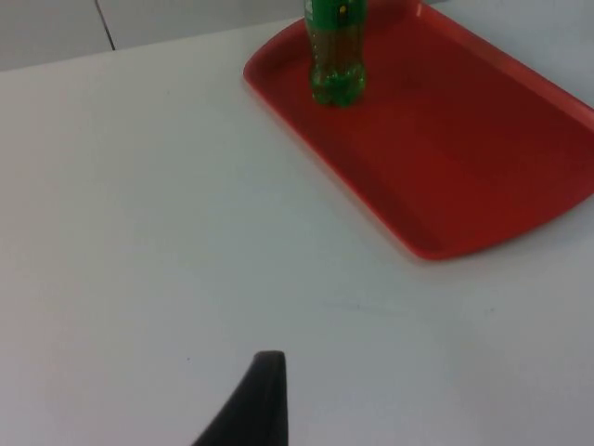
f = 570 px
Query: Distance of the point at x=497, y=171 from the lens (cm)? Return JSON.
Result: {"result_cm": 54.1}
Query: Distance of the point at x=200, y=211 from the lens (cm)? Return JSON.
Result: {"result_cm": 53.5}
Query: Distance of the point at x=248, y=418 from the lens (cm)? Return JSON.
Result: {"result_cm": 8.8}
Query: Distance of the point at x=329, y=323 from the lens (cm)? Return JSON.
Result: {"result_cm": 45.1}
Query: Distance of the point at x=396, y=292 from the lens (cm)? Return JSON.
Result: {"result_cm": 46.6}
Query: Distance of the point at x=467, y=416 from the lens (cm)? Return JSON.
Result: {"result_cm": 39.9}
